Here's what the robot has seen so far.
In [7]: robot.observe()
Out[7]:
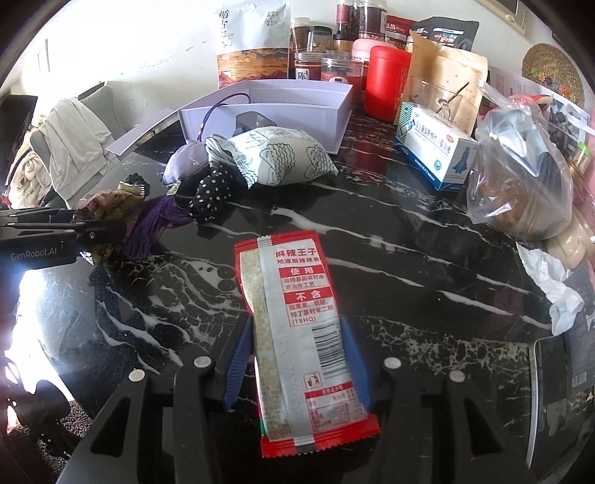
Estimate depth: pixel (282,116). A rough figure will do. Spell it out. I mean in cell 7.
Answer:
nine inches
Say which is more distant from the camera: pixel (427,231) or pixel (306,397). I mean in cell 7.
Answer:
pixel (427,231)
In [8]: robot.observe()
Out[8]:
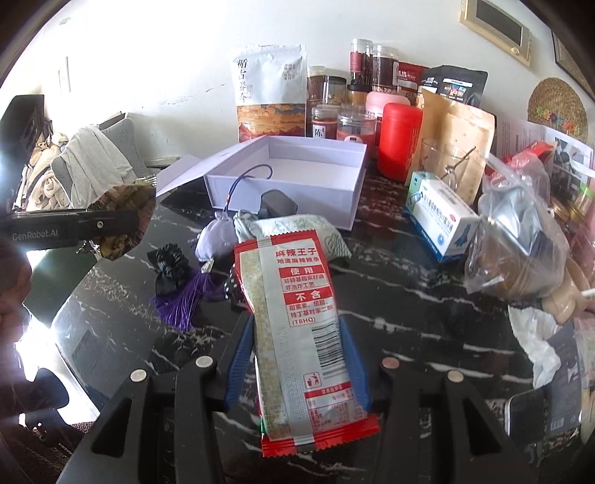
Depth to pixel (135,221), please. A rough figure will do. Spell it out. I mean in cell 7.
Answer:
seven inches
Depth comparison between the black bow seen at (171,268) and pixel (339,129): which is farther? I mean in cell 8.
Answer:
pixel (339,129)
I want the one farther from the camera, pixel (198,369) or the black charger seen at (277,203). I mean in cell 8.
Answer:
the black charger seen at (277,203)
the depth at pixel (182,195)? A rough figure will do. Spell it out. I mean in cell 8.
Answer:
sixteen inches
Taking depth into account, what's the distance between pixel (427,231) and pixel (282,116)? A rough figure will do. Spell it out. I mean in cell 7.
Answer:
eight inches
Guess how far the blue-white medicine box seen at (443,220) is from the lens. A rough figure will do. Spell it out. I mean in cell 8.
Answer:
nine inches
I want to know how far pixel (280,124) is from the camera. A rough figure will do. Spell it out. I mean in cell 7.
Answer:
nine inches
